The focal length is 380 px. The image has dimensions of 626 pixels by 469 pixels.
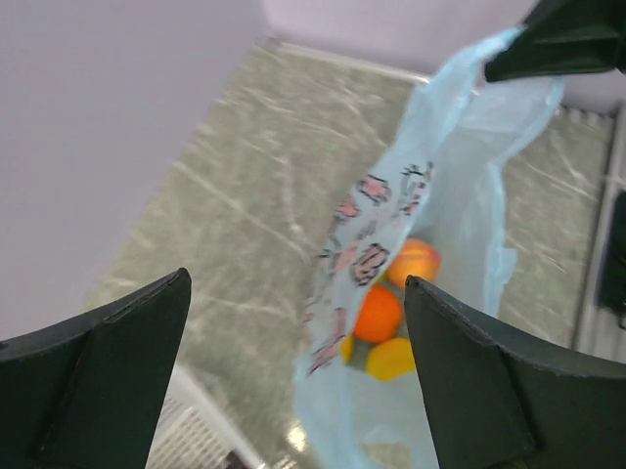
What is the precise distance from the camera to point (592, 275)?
0.555m

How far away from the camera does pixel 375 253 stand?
343mm

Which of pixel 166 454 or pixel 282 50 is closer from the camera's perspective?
pixel 166 454

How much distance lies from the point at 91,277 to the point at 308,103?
501mm

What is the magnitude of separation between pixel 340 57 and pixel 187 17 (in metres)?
0.310

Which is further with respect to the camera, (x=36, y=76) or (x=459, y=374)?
(x=36, y=76)

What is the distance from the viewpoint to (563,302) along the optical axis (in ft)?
1.792

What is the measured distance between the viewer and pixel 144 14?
0.554 meters

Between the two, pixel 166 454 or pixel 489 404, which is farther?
pixel 166 454

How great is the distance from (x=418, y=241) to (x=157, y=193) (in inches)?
18.35

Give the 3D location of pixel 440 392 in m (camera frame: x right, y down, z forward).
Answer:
(0.037, 0.044, 0.108)

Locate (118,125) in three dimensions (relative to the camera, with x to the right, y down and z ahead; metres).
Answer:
(-0.294, -0.170, 0.580)

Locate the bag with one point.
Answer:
[460,194]

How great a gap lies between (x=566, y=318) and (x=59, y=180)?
735mm

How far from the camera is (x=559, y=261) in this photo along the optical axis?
22.46 inches

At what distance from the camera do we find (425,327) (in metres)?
0.123

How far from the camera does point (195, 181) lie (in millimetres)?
699

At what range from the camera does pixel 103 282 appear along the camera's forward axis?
0.637 meters

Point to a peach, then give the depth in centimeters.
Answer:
(415, 261), 53.0 centimeters
